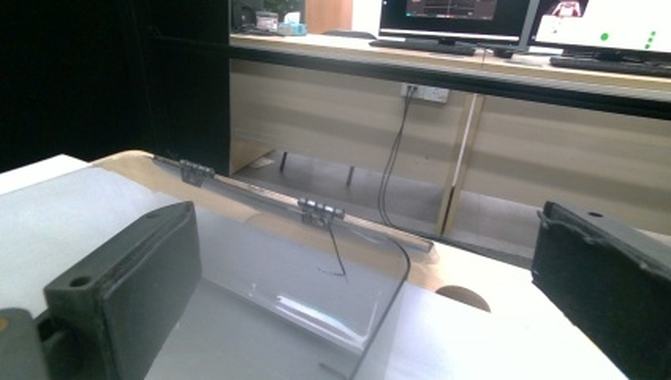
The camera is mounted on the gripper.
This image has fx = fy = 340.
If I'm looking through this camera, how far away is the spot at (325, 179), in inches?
From where the picture was taken, the spot at (325, 179) is about 77.2 inches away.
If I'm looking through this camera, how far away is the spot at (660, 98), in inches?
From where the picture was taken, the spot at (660, 98) is about 29.8 inches away.
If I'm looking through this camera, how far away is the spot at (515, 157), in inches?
From where the picture was taken, the spot at (515, 157) is about 49.8 inches away.
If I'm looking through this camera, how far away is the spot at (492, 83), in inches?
From where the picture was taken, the spot at (492, 83) is about 34.0 inches away.
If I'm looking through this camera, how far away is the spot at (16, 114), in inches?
From where the picture was taken, the spot at (16, 114) is about 40.4 inches away.
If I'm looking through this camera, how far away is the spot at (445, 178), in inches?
From where the picture was taken, the spot at (445, 178) is about 55.0 inches away.
